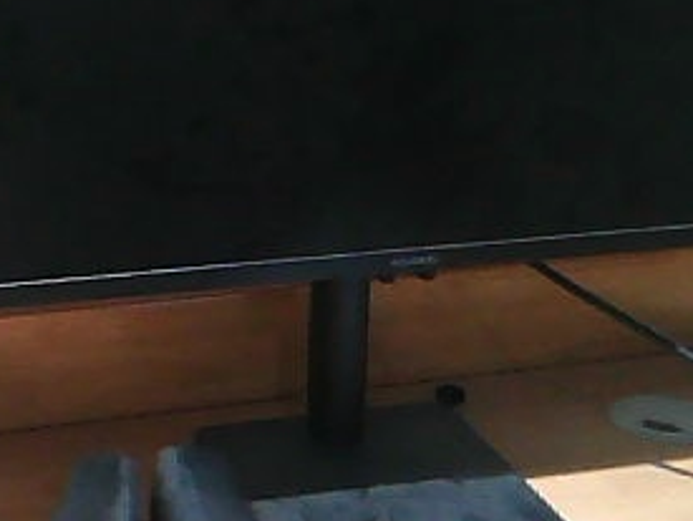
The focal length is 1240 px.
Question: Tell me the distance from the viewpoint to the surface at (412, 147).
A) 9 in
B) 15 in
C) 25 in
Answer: C

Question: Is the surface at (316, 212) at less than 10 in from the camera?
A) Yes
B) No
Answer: B

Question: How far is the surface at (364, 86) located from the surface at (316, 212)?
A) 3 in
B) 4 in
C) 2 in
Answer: A

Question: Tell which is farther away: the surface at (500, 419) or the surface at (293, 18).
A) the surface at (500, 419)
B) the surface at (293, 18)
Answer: A

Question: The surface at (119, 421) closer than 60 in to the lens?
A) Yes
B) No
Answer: A

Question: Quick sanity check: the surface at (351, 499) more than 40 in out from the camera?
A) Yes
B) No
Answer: B

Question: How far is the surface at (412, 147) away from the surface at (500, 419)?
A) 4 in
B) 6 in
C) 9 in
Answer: C

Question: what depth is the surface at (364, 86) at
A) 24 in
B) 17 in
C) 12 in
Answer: A

